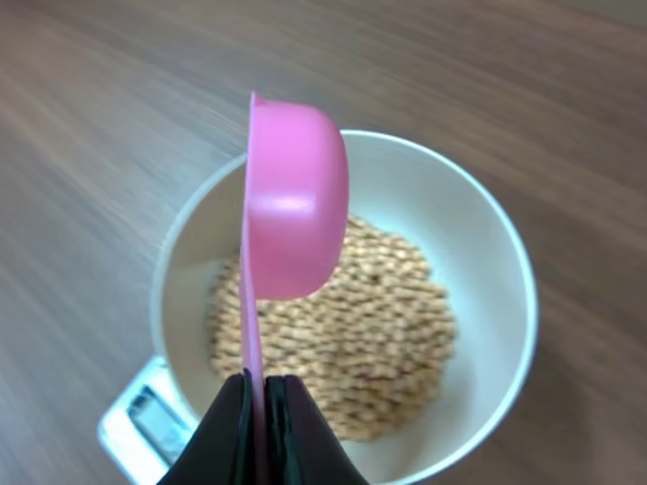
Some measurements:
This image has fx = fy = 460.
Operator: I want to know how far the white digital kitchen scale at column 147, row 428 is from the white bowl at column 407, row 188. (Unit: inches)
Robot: 8.1 inches.
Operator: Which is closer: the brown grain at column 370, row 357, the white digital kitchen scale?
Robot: The brown grain.
